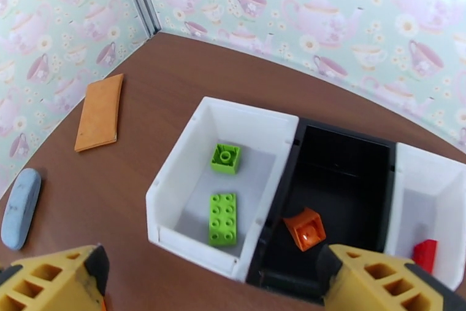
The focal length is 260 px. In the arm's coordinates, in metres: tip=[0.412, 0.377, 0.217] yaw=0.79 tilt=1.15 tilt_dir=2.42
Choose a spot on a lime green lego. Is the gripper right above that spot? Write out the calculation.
Lime green lego: pixel (222, 204)
Going straight down, the gripper lands at: (247, 290)
Gap right in the image: about -0.024 m
Gap up in the image: about 0.104 m
Image right, in the arm's axes = (cos(yaw), sin(yaw)) = (cos(0.79), sin(0.79)) = (0.704, 0.710)
Image up, in the arm's axes = (-sin(yaw), cos(yaw)) = (-0.710, 0.704)
Move = gap right * image right + gap up * image up = -0.024 * (0.704, 0.710) + 0.104 * (-0.710, 0.704) = (-0.091, 0.056) m
Goal = tip + move = (0.412, 0.377) + (-0.091, 0.056) = (0.321, 0.433) m
Distance to move = sqrt((-0.091)^2 + 0.056^2) = 0.107 m
Lined up (within 0.02 m)? 0.107 >= 0.02, so no
